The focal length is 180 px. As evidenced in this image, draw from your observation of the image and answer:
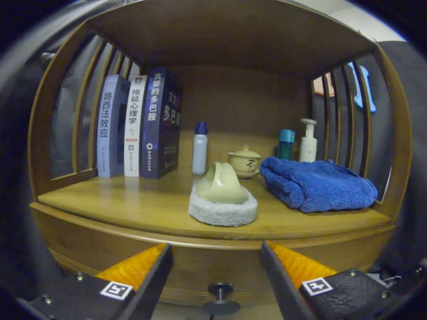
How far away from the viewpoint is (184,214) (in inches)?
7.20

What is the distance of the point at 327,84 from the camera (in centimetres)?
37.0

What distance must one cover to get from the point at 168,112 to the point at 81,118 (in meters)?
0.192

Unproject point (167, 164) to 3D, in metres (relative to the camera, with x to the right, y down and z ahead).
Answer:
(-0.107, 0.010, 0.397)

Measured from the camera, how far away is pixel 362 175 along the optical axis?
246mm

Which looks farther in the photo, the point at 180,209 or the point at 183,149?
the point at 183,149

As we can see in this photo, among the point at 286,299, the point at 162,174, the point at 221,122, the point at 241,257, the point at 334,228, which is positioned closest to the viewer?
the point at 286,299

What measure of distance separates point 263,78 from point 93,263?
0.624 m

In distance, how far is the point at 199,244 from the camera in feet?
0.442

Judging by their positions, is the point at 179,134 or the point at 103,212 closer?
the point at 103,212

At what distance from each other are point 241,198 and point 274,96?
17.34 inches

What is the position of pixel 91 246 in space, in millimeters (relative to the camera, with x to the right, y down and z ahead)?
(-134, 102, 132)

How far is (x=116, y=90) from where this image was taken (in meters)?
0.304

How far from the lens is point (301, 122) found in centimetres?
48.9

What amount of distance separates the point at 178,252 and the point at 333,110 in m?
0.481

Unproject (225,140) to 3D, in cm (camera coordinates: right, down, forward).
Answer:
(3.3, -6.4, 50.0)

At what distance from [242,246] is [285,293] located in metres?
0.073

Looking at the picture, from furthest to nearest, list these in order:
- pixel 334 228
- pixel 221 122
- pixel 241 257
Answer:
pixel 221 122, pixel 334 228, pixel 241 257

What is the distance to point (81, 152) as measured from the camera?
0.269m

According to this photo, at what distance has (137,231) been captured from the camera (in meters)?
0.143

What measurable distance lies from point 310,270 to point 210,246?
8.6 cm

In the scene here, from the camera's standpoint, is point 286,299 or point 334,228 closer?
point 286,299

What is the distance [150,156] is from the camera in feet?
1.107
